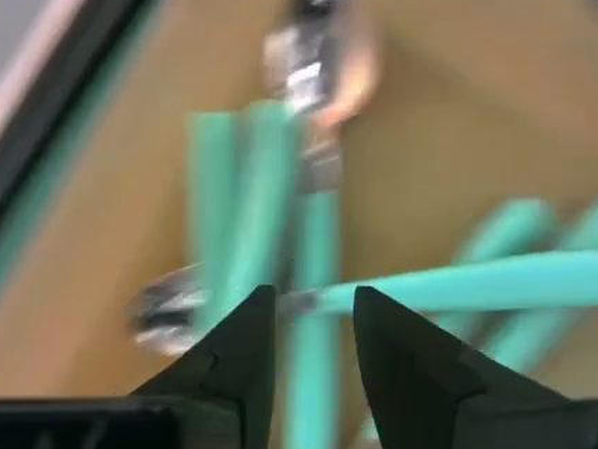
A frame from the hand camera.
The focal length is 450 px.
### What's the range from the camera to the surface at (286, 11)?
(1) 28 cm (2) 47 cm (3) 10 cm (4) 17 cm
4

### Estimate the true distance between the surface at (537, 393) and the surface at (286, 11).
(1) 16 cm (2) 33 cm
1

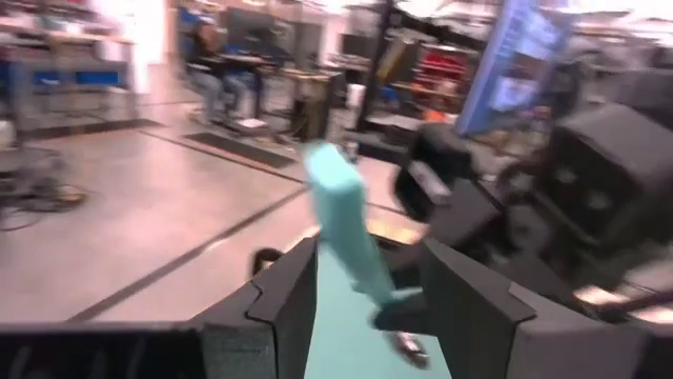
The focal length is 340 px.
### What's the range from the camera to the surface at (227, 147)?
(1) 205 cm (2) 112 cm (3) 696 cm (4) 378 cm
4

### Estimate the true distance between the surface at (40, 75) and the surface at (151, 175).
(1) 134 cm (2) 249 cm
1

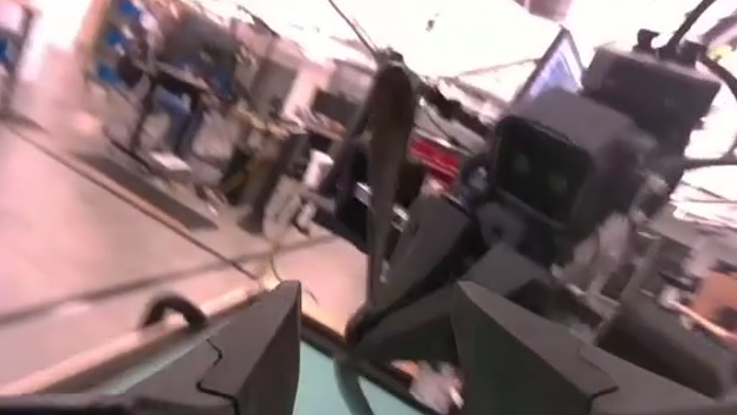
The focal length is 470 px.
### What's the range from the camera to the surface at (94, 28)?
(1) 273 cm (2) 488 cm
2

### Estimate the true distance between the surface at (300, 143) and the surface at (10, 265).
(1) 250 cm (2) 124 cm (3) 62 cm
1

